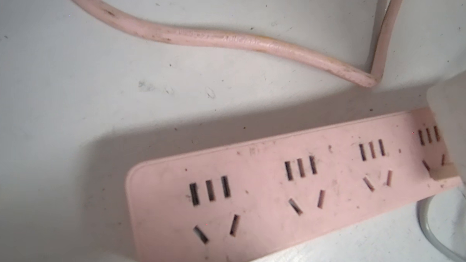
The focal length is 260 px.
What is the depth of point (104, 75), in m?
0.114
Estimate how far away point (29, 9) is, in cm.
10.8
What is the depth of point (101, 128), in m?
0.112
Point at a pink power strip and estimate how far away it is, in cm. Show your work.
Location: (227, 204)
Opposite edges: (272, 137), (305, 240)
Apparent span = sqrt((305 - 272)^2 + (240 - 137)^2) = 108 px
Physical span: about 4.3 cm
Depth = focal length * physical span / apparent span = 260 * 4.3 / 108 = 10.4 cm
